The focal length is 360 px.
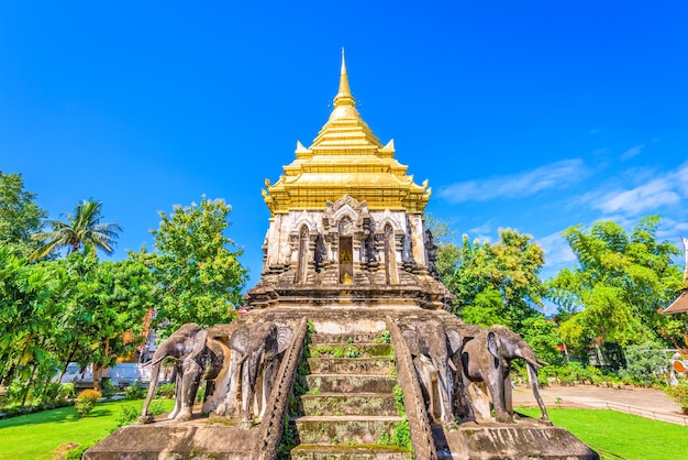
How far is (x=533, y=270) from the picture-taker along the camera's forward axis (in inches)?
1089

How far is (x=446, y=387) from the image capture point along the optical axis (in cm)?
555

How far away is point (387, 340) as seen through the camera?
8.22 meters

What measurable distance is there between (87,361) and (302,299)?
619 inches

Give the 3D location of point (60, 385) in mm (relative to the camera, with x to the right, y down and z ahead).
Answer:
(-14129, 7764, 17797)

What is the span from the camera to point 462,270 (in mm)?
27797

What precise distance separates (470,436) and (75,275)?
18.6m

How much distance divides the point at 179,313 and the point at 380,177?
13.1 m

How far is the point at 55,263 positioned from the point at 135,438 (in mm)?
18259

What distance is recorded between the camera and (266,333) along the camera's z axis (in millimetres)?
6027

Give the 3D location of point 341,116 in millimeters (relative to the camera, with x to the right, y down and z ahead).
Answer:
(-145, -6008, 18828)

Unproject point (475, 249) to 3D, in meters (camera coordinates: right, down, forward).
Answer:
(10.72, 1.57, 29.11)

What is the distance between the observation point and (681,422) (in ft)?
41.4

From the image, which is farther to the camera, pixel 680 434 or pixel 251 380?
pixel 680 434

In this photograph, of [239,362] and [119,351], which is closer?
[239,362]

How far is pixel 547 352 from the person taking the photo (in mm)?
24578

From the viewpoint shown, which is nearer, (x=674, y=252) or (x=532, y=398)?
(x=532, y=398)

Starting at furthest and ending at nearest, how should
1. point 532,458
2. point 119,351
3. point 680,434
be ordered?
point 119,351 > point 680,434 > point 532,458

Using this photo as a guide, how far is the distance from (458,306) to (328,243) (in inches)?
687

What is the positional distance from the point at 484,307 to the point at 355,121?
15.6 m

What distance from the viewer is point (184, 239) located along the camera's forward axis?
71.1ft

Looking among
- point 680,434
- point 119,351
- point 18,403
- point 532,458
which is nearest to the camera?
point 532,458

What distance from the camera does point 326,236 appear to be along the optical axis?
12.7m
